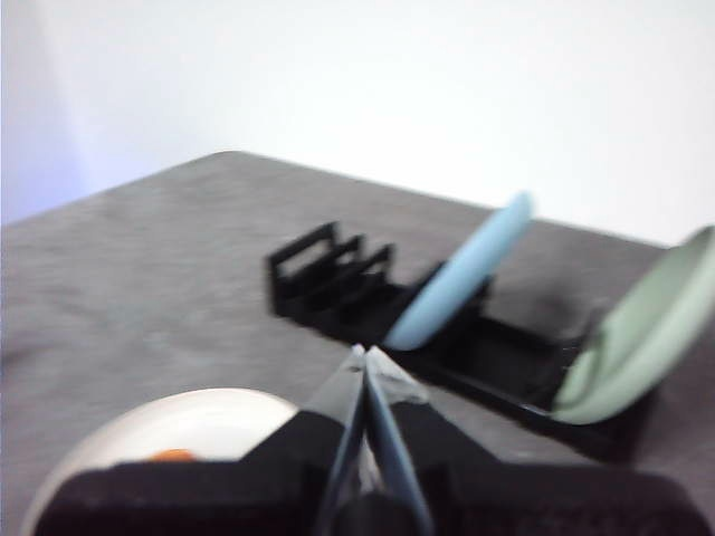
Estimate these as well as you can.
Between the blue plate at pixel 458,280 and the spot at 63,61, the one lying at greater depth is the spot at 63,61.
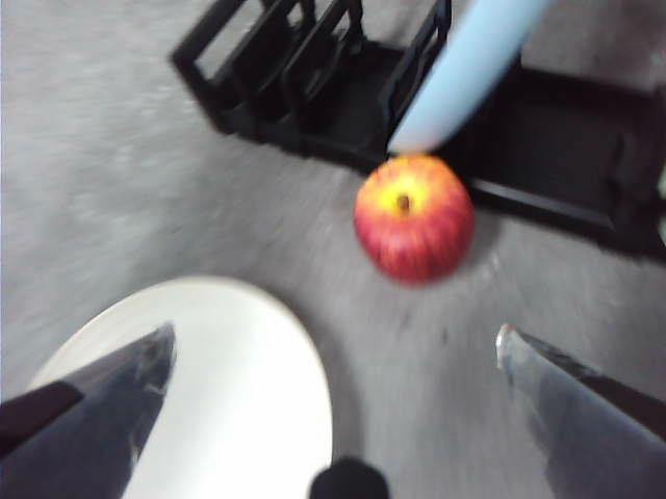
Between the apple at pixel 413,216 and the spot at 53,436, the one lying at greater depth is the apple at pixel 413,216.
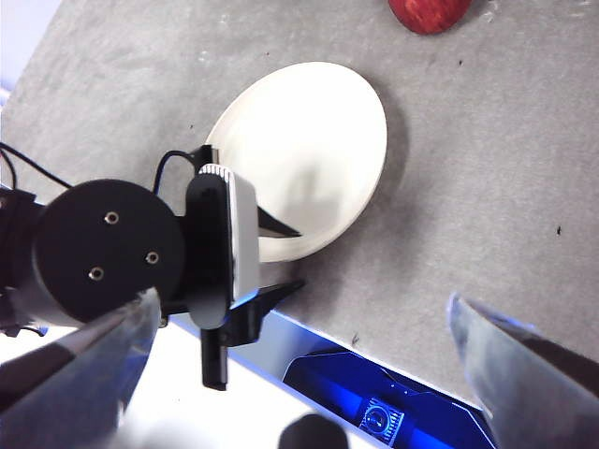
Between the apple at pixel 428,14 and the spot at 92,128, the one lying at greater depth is the spot at 92,128.
